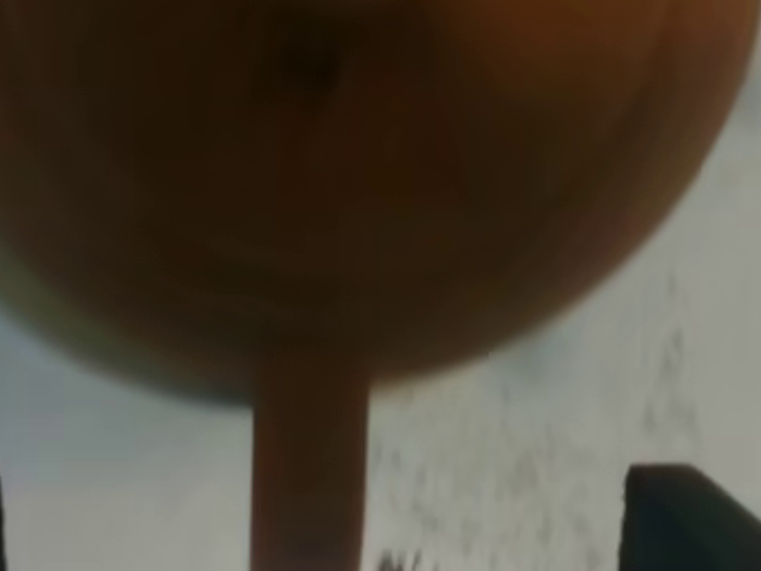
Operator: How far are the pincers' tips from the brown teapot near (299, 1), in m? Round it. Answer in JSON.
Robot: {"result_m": 0.05}
